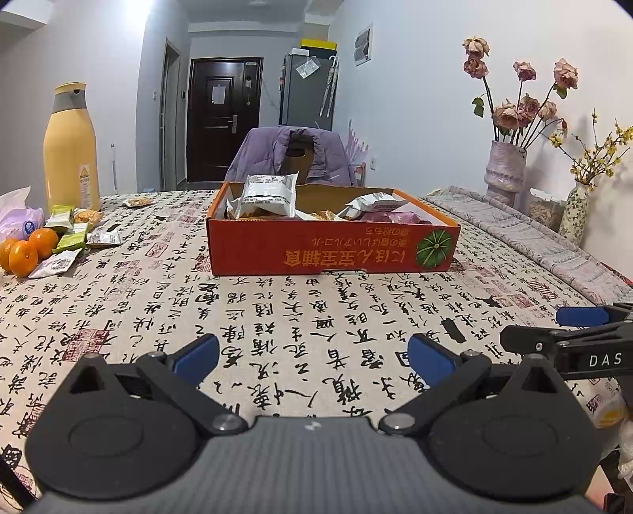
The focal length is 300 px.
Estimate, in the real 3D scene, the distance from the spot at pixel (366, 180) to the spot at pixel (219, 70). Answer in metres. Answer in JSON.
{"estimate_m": 3.43}
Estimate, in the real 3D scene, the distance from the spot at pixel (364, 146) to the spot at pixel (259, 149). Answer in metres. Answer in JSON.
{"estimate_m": 1.19}
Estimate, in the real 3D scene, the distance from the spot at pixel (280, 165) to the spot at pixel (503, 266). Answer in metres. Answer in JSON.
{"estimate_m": 1.03}
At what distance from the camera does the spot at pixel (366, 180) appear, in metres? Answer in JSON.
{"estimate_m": 2.16}
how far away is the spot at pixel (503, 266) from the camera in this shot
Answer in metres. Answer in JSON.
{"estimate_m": 0.44}
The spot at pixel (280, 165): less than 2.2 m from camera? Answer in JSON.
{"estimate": true}
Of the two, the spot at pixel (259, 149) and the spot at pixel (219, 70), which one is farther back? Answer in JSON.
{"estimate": "spot at pixel (219, 70)"}
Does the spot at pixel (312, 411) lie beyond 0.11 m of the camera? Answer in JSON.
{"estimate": true}
